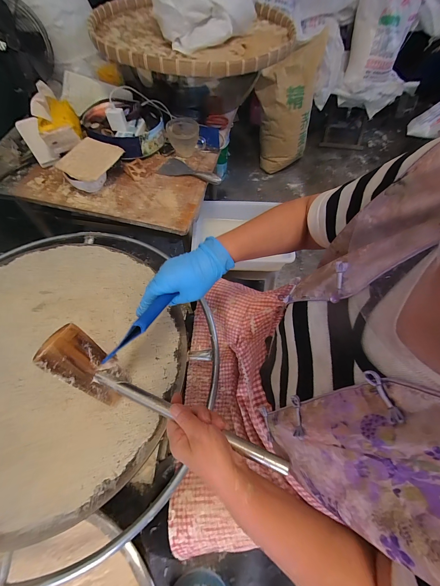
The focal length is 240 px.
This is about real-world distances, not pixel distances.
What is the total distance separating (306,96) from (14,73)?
1300mm

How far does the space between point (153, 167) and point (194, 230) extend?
0.25 meters

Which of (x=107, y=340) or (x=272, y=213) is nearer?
(x=272, y=213)

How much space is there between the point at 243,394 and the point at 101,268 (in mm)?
459

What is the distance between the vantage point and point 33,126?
0.71 metres

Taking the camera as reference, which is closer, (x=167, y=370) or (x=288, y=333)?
(x=288, y=333)

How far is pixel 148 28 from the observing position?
94.1 centimetres

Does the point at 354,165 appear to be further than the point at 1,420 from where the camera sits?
Yes

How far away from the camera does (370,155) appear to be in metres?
1.76

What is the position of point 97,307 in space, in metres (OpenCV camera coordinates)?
(-0.284, 0.034, 0.552)

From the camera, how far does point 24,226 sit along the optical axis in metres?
1.11

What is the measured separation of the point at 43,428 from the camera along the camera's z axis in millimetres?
440

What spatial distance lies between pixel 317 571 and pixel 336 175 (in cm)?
192.0

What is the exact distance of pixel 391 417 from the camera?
0.18m

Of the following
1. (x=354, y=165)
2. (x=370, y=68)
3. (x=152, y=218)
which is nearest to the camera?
(x=152, y=218)

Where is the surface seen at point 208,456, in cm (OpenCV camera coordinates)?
(-1.3, 18.8, 27.4)

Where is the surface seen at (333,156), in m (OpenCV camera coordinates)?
(0.822, -0.994, 1.735)

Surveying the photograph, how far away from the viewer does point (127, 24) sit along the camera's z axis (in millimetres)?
945

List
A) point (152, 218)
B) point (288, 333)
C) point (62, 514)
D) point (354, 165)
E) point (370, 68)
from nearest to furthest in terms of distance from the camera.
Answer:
point (288, 333)
point (62, 514)
point (152, 218)
point (370, 68)
point (354, 165)

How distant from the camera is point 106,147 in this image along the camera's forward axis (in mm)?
735

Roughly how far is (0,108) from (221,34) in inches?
32.85

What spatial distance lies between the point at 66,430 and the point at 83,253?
40.5 cm

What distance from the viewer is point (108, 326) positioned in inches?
20.87
